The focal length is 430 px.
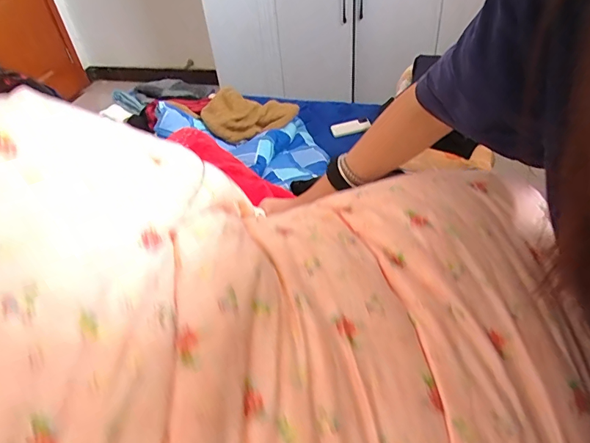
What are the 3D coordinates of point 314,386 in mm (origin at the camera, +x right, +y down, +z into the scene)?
(13, 112, 291)

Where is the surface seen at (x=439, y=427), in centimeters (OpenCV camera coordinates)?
(10.3, 14.7, 30.3)

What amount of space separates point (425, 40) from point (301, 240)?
1951mm

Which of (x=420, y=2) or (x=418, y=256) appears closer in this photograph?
(x=418, y=256)

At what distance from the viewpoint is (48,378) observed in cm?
22.4

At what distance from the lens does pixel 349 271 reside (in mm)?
371

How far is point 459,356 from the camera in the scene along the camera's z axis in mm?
335

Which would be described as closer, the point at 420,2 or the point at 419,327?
the point at 419,327

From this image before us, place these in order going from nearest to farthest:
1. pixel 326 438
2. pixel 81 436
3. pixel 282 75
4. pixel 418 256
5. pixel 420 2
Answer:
pixel 81 436 < pixel 326 438 < pixel 418 256 < pixel 420 2 < pixel 282 75

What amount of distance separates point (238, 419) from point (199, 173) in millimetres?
235

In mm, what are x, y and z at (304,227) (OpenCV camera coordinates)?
(10, 6, 432)

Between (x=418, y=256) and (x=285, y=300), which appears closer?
(x=285, y=300)

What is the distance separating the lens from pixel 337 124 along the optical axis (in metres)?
1.67

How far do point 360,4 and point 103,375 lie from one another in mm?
2105

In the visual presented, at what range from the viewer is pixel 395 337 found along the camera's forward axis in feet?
1.10

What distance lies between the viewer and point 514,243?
40.7cm

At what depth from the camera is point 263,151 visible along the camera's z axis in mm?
1321

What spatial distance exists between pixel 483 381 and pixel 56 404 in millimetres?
288

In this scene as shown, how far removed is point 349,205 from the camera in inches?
18.09

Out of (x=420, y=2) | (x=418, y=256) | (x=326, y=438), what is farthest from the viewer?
(x=420, y=2)

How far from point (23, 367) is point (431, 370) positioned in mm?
269

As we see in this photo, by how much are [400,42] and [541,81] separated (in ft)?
6.21

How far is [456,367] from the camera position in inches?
12.99
